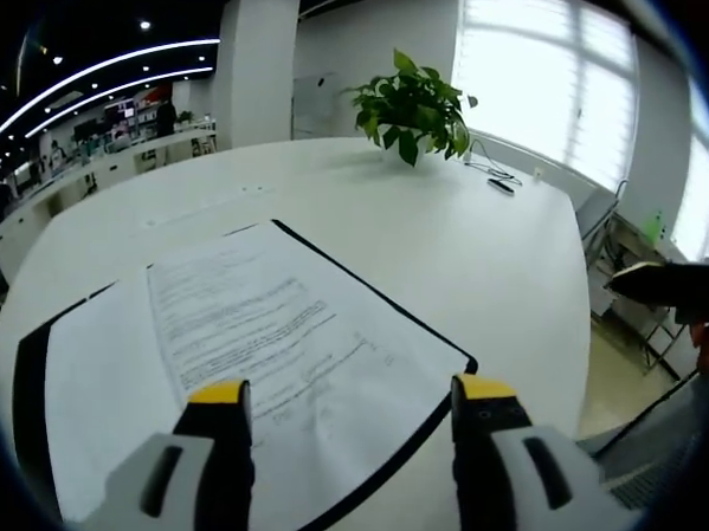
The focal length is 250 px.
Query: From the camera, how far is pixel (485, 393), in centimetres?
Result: About 7.7 centimetres from the camera.
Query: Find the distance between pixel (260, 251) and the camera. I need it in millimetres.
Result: Somewhere near 268 millimetres.
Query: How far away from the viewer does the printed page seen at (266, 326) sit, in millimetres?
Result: Somewhere near 183 millimetres.
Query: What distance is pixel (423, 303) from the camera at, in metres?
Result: 0.236 metres.
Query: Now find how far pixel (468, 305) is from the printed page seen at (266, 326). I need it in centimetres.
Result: I'd say 19.5 centimetres.
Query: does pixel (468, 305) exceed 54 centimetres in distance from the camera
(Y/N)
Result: N
